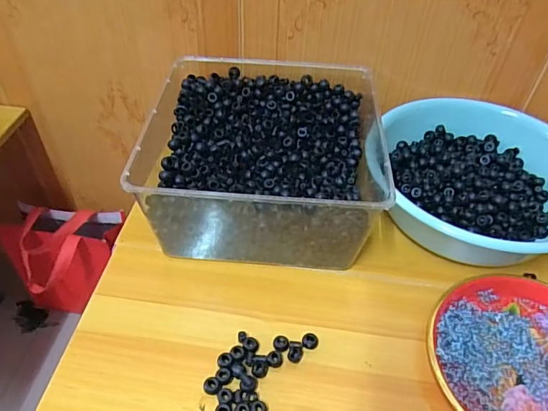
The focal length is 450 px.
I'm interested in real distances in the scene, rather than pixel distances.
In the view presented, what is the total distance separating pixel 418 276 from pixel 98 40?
0.575 meters

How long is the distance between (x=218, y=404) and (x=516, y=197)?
1.549 ft

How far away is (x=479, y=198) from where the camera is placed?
61.5 cm

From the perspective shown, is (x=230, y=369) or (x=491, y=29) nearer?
(x=230, y=369)

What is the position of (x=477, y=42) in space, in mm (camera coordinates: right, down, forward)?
(273, -218, 609)

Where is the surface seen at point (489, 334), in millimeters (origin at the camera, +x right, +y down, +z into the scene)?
(241, 144, 509)

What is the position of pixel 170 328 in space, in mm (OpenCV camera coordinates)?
(-119, 142, 512)

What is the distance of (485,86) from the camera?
0.656 metres

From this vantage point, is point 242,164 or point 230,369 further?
point 242,164

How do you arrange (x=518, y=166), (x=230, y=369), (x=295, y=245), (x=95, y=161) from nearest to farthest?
(x=230, y=369)
(x=295, y=245)
(x=518, y=166)
(x=95, y=161)

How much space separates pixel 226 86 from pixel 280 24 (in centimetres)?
11.4

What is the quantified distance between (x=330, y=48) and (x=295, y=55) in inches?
2.02

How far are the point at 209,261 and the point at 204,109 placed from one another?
0.213 meters

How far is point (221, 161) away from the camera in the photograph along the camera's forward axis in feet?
2.004

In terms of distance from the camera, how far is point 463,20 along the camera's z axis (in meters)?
0.588

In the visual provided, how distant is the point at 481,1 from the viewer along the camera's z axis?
0.567 m

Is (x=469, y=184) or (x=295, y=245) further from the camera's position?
(x=469, y=184)

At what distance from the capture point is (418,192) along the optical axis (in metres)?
0.621

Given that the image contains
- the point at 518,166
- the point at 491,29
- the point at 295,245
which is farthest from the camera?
the point at 518,166

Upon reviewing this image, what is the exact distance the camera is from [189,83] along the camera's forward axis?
2.069ft

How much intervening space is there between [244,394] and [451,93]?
1.662ft

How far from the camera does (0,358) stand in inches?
39.03

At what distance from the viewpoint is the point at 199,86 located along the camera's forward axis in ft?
2.071
